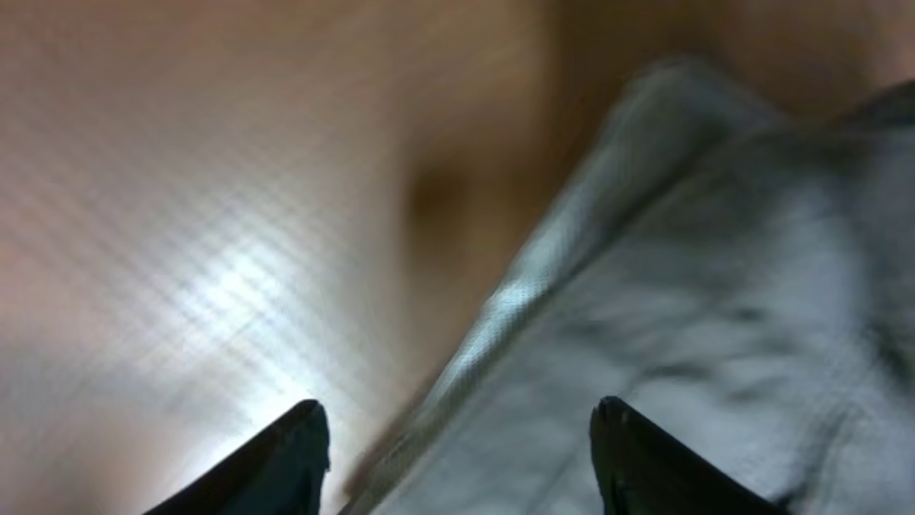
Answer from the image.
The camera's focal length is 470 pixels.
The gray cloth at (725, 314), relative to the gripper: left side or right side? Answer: right
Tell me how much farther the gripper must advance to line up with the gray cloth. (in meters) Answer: 0.073 meters
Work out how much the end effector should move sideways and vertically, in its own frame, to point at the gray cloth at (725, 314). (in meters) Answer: 0.098 meters to the right, 0.021 meters down
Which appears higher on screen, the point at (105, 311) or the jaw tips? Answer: the point at (105, 311)
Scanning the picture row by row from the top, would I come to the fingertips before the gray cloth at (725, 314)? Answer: no
